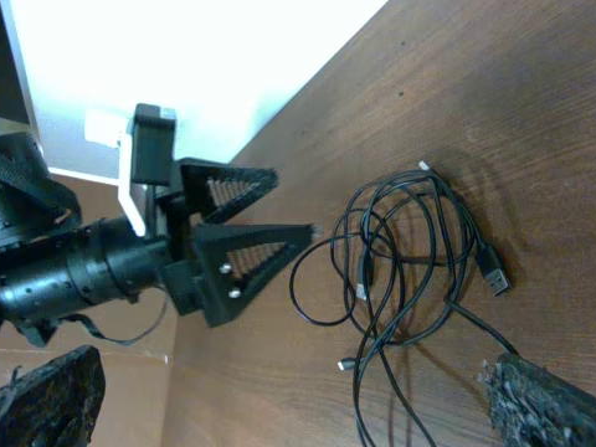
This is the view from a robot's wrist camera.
From where the picture was taken, point (592,70) is about 8.7 in away.
The range from the camera to point (309,324) is 17.4 in.
Point (592,70) and point (395,271) sit about 7.4 in from each other.
Of point (395,271) and point (5,138), the more distant from the viewpoint is point (395,271).
Out of point (555,252) and point (317,194), closest to the camera is point (555,252).
